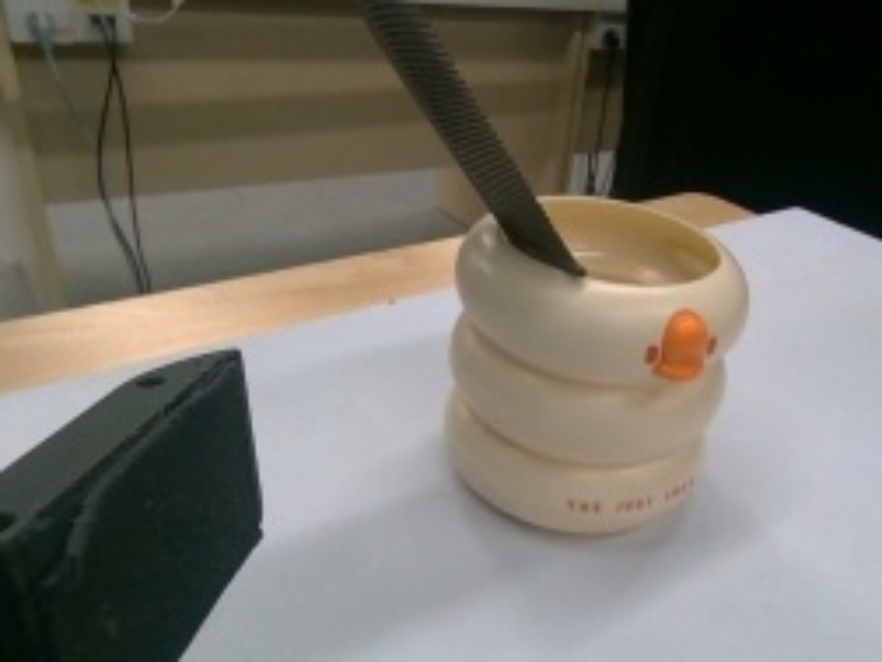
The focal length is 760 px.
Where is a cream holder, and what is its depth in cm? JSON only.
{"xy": [589, 355], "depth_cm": 23.4}
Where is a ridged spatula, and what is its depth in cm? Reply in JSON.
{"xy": [404, 29], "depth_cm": 19.4}
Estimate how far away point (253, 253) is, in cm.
200.1
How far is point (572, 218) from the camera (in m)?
0.297
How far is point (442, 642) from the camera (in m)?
0.237
